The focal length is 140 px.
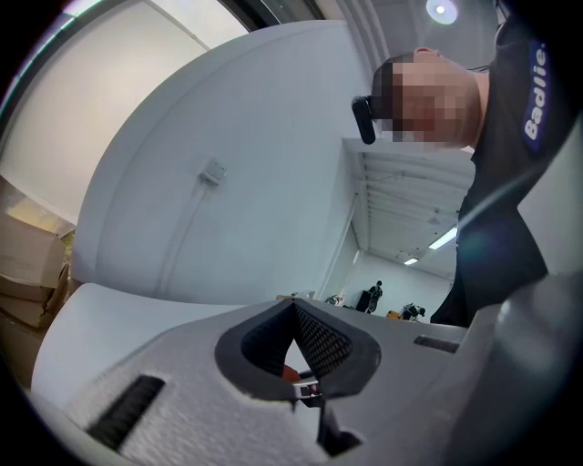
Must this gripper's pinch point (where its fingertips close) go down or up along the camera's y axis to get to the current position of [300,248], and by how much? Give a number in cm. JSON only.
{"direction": "down", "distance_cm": 8.2}

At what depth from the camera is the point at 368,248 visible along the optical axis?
401.7 cm

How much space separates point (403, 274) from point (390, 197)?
10.880 feet

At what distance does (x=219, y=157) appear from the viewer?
470mm

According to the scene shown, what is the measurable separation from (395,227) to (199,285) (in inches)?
126.40

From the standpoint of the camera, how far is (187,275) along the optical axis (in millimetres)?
477

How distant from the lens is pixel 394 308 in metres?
3.46

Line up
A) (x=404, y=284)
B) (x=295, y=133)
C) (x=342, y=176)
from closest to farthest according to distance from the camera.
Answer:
(x=295, y=133)
(x=342, y=176)
(x=404, y=284)

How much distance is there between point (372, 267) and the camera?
4.02 meters

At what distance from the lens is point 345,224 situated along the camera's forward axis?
190.8cm

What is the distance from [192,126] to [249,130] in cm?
24.8

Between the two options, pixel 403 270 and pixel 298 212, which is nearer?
pixel 298 212

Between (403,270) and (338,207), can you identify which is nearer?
(338,207)

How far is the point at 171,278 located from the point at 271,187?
24.97 inches

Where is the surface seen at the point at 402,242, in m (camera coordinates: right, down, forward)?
(2.644, 0.241, 2.784)

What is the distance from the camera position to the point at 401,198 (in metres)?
1.76

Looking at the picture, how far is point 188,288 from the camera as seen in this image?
1.593 ft

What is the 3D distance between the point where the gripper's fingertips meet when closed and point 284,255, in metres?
0.87

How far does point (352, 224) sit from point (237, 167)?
283.1 cm

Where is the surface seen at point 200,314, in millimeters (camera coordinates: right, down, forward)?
(-319, 288, 388)

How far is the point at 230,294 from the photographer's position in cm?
67.8

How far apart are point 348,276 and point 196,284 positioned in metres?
4.35

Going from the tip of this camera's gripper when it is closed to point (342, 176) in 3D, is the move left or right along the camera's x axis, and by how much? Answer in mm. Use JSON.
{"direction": "right", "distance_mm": 572}

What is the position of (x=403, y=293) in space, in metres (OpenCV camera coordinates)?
(3.555, 1.959, 3.486)

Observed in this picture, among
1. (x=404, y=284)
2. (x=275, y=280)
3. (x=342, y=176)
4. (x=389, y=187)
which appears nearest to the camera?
(x=275, y=280)

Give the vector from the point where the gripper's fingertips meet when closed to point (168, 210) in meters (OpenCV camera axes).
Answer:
(-0.433, -0.129, 0.270)

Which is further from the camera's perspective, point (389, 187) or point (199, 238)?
point (389, 187)
